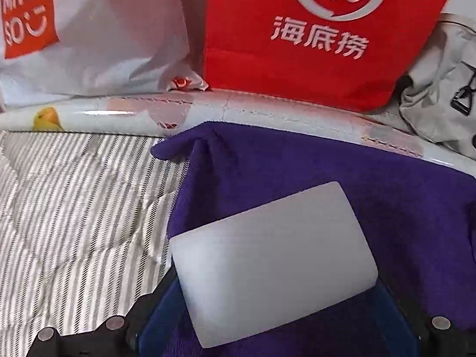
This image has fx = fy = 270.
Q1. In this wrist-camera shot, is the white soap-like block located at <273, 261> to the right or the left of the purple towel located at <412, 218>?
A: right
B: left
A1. B

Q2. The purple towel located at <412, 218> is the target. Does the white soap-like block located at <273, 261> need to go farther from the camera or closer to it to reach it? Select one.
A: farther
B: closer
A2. A

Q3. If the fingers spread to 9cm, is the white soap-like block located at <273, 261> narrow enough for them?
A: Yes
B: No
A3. A

